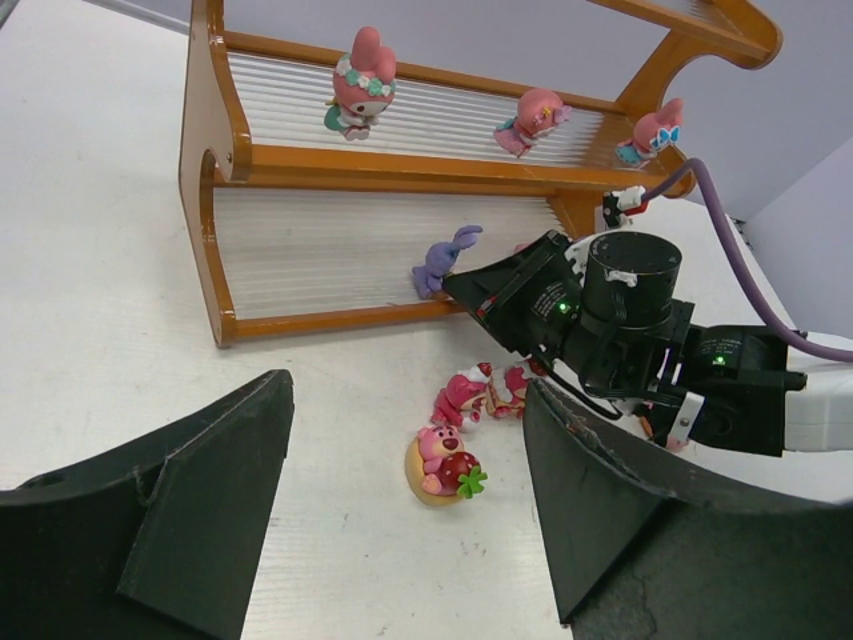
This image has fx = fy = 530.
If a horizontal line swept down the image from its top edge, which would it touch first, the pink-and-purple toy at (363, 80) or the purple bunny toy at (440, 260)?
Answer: the pink-and-purple toy
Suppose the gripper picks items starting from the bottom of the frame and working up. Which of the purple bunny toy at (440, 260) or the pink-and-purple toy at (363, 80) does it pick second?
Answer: the pink-and-purple toy
